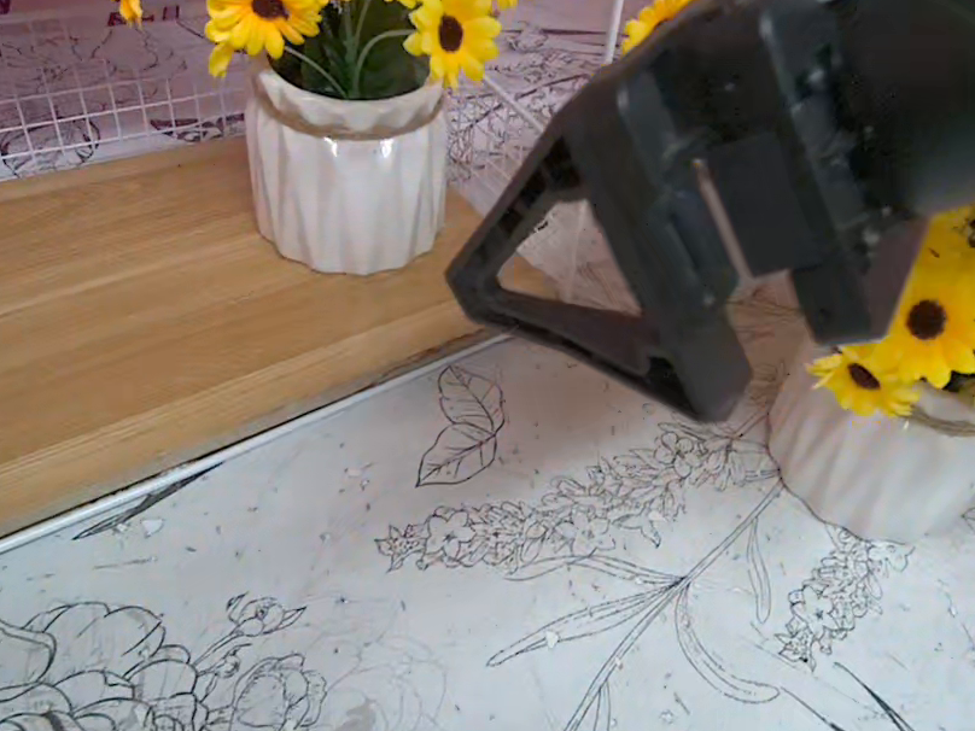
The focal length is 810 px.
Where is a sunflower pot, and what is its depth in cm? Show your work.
Location: (345, 164)
Opposite edges: (249, 160), (445, 184)
Size in the image = √((445 − 249)² + (184 − 160)²) = 197 px
True size ≈ 8.6 cm
Depth = focal length × true size ÷ size in the image = 810 × 8.6 ÷ 197 = 35.4 cm
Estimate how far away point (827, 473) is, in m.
0.33
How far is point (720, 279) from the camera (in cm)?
15.1
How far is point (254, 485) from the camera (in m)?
0.31
